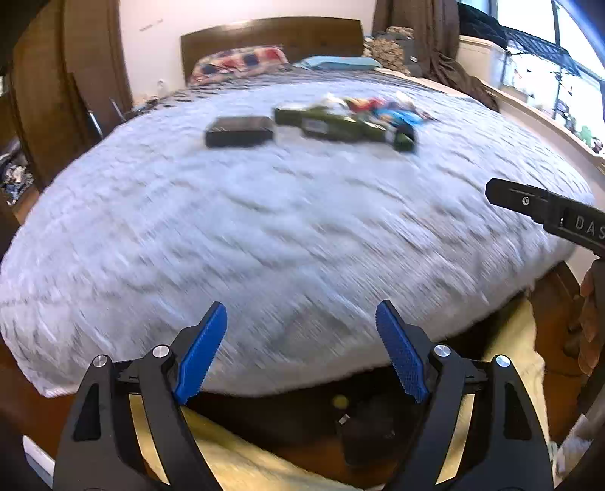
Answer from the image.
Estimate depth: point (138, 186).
Approx. 19.8 cm.
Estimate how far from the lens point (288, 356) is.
Approx. 12.0 cm.
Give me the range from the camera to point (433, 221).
Approx. 15.4 cm.
